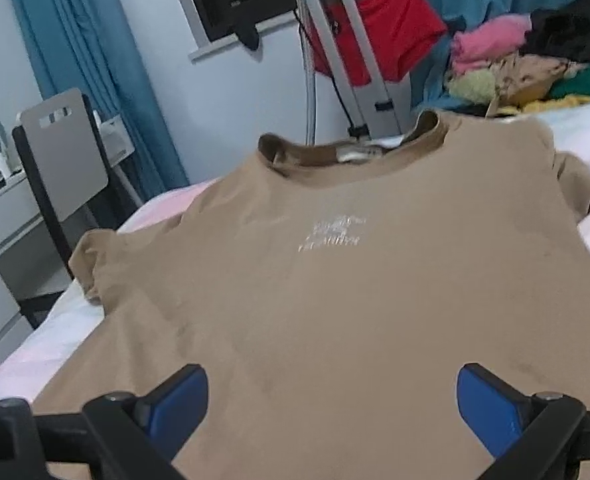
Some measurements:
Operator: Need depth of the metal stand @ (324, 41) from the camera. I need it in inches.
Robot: Approximately 42.0 in
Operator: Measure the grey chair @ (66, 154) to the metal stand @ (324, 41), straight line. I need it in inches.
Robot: Approximately 33.2 in
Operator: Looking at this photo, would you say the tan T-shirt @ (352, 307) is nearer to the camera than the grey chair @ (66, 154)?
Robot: Yep
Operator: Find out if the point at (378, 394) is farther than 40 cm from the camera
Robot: Nope
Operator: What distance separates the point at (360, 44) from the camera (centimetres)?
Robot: Approximately 122.3 cm
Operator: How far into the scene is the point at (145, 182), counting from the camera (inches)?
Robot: Approximately 77.6 in
